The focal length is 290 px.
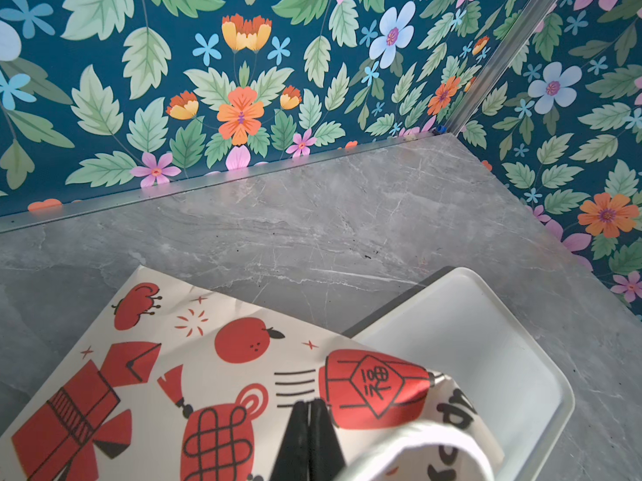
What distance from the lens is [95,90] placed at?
0.987 feet

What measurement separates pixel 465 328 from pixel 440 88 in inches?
19.29

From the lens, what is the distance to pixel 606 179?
1.976ft

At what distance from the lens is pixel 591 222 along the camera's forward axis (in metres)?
0.64

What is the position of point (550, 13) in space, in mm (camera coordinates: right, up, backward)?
(451, 417, -603)

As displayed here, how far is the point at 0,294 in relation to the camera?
0.892 feet

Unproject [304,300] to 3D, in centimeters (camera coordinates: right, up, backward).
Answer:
(-2.3, -7.2, -36.9)

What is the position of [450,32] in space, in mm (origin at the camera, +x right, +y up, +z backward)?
(231, 349, -543)

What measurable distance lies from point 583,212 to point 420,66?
1.497ft

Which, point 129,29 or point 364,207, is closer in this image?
point 129,29

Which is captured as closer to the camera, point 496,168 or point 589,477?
point 589,477

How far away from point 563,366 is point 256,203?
0.51 meters

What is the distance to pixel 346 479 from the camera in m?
0.06

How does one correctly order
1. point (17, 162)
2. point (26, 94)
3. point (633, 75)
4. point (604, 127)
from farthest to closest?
point (604, 127), point (633, 75), point (17, 162), point (26, 94)

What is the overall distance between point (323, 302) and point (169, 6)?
1.116 ft

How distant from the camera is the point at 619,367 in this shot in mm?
475

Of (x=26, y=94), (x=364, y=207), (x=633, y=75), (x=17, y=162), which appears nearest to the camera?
(x=26, y=94)

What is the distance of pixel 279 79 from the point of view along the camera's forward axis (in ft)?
1.36

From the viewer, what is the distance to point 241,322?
0.23m

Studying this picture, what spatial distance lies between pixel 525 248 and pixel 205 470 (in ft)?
2.08

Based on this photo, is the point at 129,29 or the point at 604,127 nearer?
the point at 129,29

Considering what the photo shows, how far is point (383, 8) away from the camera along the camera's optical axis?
43.0 centimetres

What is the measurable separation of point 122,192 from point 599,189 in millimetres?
867
